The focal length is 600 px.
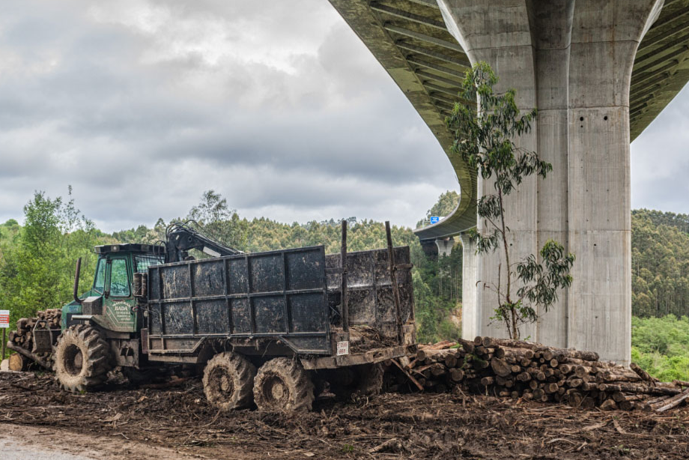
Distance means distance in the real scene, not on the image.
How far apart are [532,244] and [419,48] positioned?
367 inches

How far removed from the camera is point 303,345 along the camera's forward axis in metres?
8.16

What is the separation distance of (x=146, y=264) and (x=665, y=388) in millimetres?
8865

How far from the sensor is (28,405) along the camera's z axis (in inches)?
386

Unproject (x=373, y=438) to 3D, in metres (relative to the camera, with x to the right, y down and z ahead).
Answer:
(0.34, 2.48, 7.15)

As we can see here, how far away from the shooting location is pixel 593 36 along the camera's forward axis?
1117 centimetres

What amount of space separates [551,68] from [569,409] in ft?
21.6

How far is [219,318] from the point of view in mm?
9027

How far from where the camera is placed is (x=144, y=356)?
1083cm

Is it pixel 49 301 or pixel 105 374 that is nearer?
pixel 105 374

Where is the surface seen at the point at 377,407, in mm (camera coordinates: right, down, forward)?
(453, 2512, 8486)

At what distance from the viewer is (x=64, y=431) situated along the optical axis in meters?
7.94

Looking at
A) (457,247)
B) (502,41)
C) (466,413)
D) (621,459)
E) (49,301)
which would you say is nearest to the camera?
(621,459)

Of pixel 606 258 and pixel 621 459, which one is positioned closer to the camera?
pixel 621 459

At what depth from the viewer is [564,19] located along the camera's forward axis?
11.9 meters

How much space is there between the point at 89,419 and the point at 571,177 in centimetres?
915

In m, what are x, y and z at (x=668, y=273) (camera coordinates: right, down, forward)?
(33.63, 4.50, 64.31)

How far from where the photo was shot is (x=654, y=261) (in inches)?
2604

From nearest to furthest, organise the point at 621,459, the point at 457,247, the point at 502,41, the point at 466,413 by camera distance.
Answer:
1. the point at 621,459
2. the point at 466,413
3. the point at 502,41
4. the point at 457,247

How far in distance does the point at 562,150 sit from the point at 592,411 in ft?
17.2

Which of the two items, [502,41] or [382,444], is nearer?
[382,444]

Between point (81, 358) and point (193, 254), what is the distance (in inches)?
132

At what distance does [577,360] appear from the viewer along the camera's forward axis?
30.2ft
